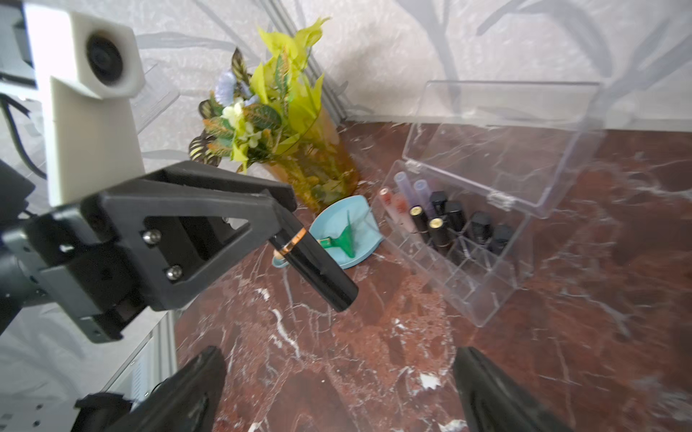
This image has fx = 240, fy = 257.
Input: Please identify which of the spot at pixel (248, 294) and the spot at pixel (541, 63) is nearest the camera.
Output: Pretty sure it's the spot at pixel (541, 63).
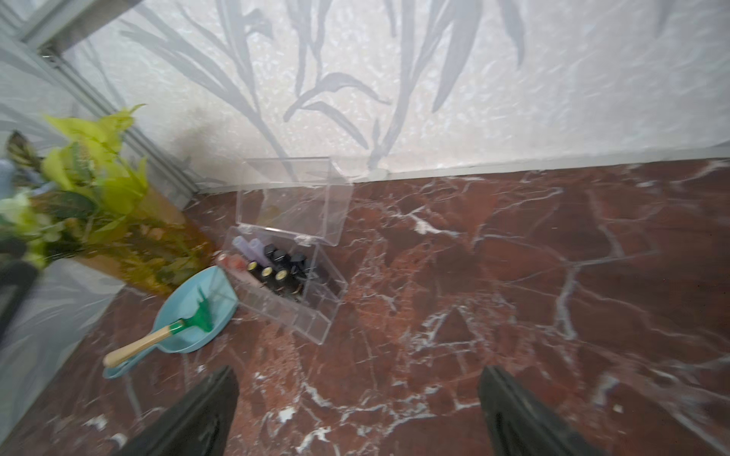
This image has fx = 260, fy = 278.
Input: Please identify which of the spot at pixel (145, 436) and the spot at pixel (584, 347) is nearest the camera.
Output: Pretty sure it's the spot at pixel (145, 436).
